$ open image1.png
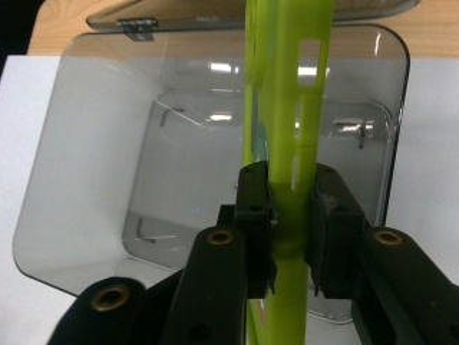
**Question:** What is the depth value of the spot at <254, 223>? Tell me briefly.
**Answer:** About 3.0 in from the camera.

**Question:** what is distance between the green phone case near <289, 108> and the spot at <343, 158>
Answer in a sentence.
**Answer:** I get 6.5 in.

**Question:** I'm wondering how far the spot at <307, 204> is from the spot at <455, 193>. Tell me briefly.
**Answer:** About 6.6 in apart.

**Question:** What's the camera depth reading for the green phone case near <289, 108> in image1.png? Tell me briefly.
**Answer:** Approximately 3.2 in.

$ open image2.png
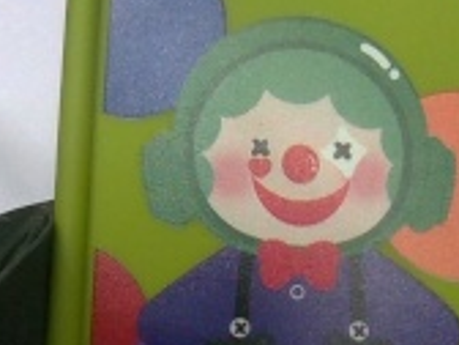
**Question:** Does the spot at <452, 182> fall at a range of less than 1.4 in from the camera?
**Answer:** No.

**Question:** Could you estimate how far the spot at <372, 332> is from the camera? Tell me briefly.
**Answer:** Roughly 3.1 in from the viewpoint.

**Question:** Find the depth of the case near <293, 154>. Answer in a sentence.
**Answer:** Its depth is about 3.3 in.

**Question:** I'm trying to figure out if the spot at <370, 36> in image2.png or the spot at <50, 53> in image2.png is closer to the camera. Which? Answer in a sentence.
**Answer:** It looks like the spot at <370, 36> in image2.png is nearer.

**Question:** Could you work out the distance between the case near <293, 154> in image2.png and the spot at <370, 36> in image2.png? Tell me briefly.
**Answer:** Just about 0.8 in.

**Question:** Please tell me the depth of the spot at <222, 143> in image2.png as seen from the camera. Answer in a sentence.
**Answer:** I'd say 3.3 in.

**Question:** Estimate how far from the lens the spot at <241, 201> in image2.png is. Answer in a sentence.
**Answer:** Its depth is about 3.3 in.

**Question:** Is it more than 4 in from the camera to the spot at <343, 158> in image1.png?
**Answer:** Yes.

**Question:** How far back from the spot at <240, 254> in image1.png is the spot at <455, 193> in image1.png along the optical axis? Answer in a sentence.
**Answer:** I'd say 5.1 in.

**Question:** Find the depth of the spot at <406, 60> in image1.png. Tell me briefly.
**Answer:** 5.2 in, roughly.

